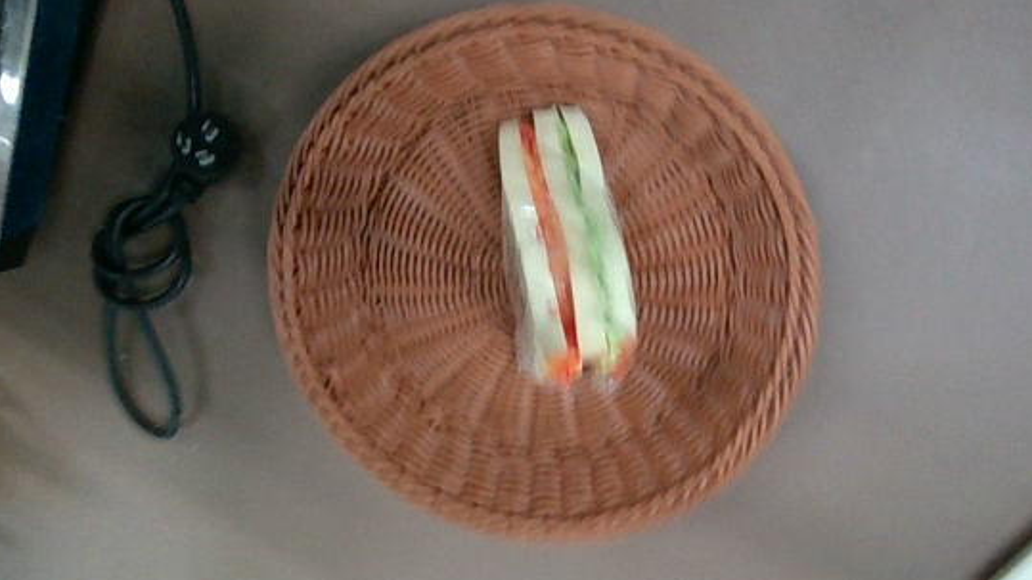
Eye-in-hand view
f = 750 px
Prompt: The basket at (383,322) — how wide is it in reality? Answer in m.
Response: 0.291 m

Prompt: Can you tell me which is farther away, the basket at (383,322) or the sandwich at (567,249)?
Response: the basket

